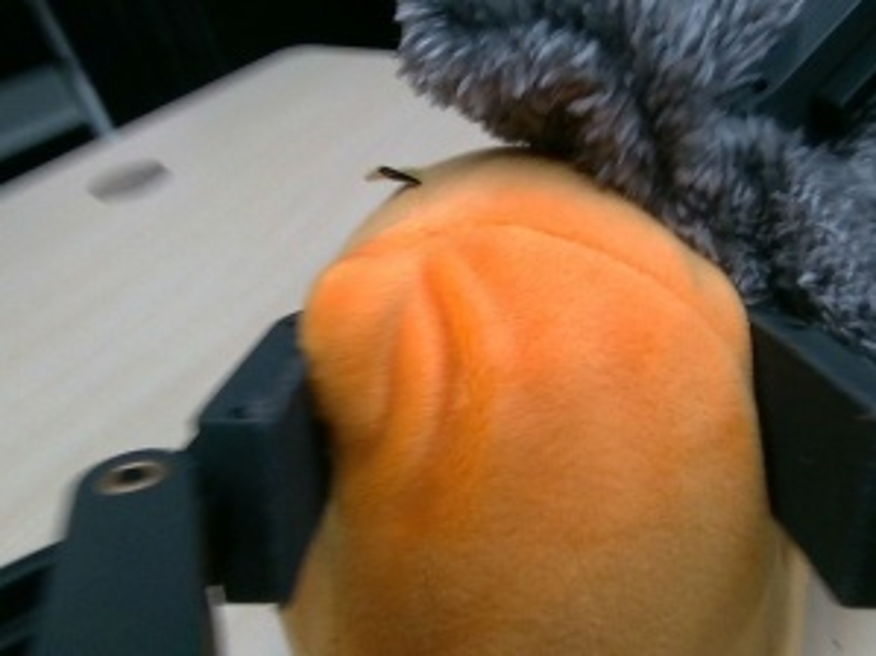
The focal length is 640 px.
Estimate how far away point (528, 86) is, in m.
0.092
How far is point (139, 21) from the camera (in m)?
1.505
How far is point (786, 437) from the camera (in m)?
0.080
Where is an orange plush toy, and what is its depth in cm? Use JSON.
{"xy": [546, 525], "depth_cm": 7.2}
